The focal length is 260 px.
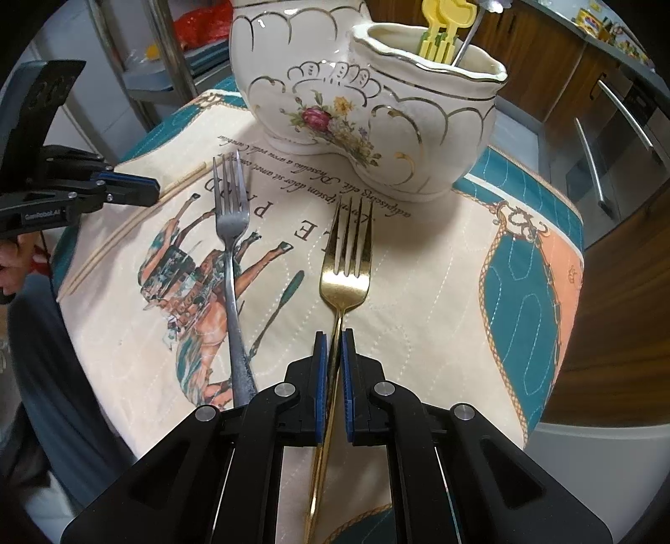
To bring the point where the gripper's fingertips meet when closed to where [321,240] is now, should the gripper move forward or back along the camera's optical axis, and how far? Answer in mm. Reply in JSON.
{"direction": "forward", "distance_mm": 23}

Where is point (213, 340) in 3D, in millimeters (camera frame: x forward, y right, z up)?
(129, -68, -36)

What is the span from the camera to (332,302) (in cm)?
13.7

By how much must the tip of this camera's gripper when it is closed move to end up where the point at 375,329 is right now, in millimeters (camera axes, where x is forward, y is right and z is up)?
(4, 20, 9)

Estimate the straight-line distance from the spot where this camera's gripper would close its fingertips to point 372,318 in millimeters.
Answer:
25

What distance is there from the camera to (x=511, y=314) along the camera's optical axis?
13.4cm

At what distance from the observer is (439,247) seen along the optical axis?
0.151 metres

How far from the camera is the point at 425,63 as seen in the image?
7.2 centimetres

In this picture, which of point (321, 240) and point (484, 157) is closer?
point (321, 240)

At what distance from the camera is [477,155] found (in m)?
0.117

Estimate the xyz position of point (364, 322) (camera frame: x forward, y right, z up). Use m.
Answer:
(0.135, 0.015, -0.024)

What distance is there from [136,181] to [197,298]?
10.4cm

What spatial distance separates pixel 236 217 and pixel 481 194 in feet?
0.582

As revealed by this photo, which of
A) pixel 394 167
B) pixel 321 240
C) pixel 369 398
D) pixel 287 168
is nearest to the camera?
pixel 369 398

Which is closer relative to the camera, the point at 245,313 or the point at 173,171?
the point at 245,313

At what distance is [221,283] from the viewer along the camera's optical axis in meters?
0.141

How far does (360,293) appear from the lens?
139mm

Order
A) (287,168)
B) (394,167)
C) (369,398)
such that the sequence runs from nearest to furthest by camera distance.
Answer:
1. (369,398)
2. (394,167)
3. (287,168)

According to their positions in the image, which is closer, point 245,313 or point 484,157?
point 245,313

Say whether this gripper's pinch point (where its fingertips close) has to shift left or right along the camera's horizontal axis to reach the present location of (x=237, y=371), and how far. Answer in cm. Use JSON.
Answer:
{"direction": "left", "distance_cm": 5.4}

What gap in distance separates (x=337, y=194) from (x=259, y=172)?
61mm

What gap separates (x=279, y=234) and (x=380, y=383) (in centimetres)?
10.7

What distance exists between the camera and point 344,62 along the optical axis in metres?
0.097

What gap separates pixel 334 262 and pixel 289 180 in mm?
70

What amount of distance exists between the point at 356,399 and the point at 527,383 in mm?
123

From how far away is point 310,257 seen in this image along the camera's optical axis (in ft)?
0.485

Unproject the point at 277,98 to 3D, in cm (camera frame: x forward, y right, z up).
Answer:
(12.0, -3.3, 10.4)
